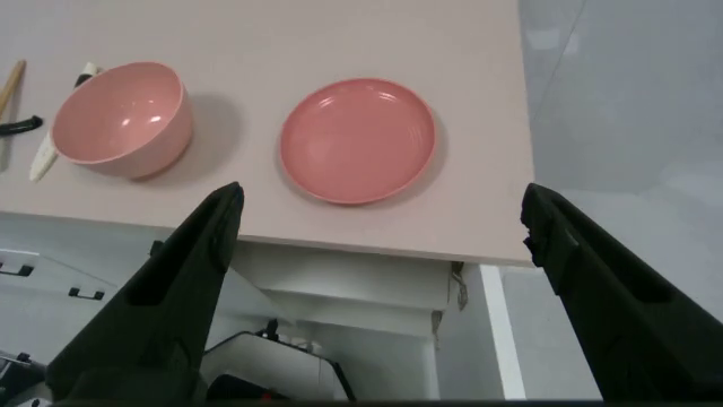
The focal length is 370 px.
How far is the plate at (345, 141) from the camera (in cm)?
40.3
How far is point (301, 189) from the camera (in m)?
0.400
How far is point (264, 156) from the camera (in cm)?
42.8
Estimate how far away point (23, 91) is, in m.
0.554
